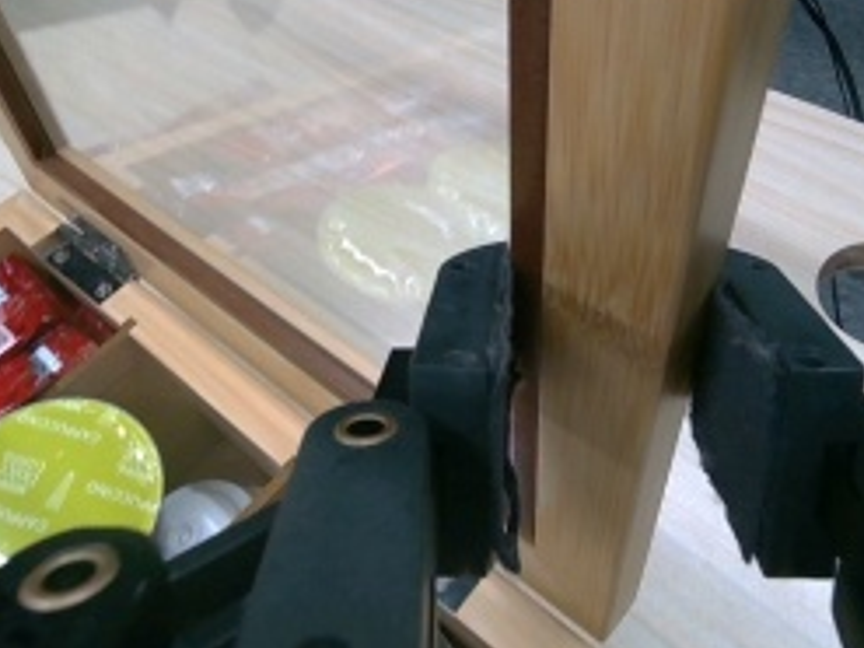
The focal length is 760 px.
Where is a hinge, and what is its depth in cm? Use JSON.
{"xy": [89, 260], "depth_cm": 22.7}
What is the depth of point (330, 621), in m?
0.05
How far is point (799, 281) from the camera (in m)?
0.29
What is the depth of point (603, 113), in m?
0.07
